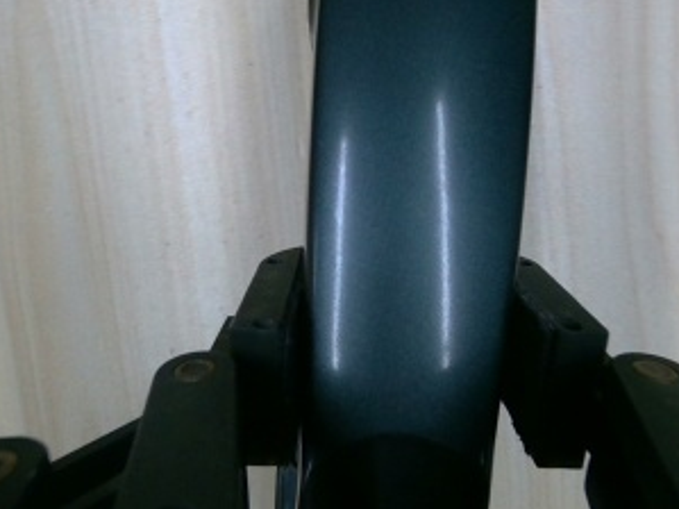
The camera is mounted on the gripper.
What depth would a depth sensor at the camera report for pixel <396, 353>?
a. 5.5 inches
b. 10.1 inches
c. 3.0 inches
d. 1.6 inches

c. 3.0 inches

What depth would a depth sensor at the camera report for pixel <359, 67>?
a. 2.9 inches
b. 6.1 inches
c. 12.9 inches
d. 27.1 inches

a. 2.9 inches

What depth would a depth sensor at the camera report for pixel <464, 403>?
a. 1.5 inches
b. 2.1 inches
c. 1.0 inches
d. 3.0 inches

d. 3.0 inches

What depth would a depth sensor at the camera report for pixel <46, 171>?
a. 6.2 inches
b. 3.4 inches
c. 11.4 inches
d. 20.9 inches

a. 6.2 inches

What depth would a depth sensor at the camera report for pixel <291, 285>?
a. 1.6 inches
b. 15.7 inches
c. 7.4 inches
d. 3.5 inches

d. 3.5 inches

